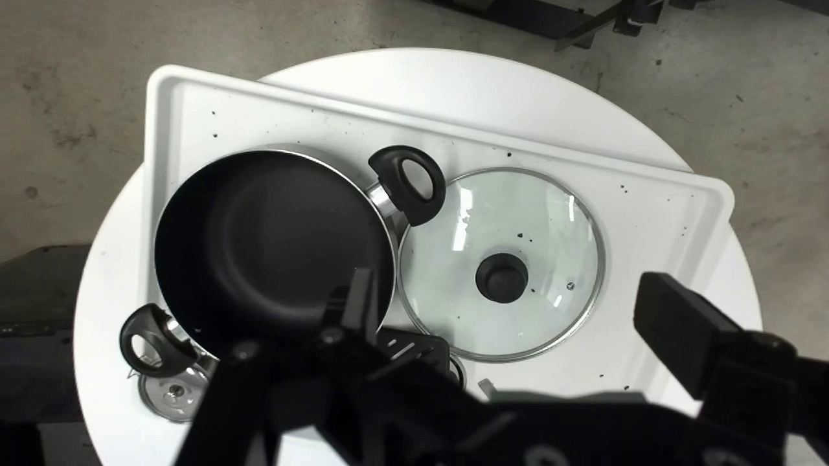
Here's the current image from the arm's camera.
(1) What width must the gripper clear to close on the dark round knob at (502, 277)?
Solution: 5.9 cm.
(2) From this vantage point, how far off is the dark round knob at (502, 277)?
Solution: 54.3 cm.
